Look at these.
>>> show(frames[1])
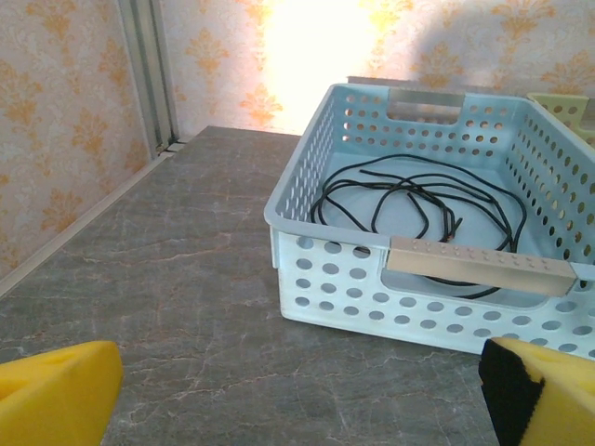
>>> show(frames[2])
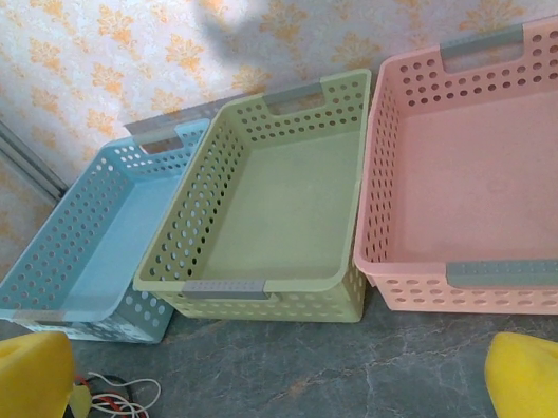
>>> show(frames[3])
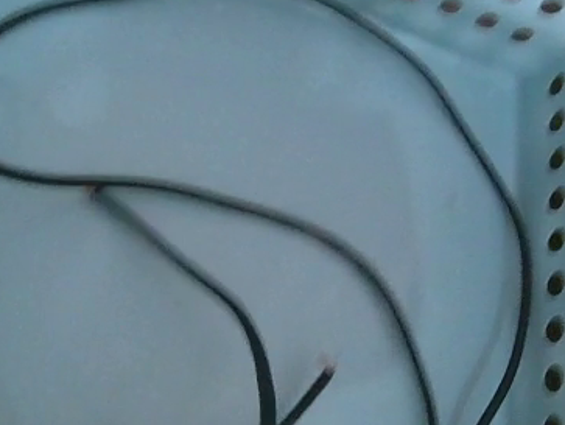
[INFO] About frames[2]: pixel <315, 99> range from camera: 20.5 inches.
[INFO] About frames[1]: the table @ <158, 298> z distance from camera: 9.9 inches.
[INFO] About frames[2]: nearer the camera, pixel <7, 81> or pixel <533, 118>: Pixel <533, 118>.
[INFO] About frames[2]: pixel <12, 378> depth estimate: 3.0 inches.
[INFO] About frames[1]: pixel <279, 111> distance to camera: 19.3 inches.
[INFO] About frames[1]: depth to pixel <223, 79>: 19.1 inches.
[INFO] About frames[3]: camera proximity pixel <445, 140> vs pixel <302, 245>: Pixel <302, 245>.
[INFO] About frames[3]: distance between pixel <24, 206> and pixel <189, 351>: 2.3 inches.
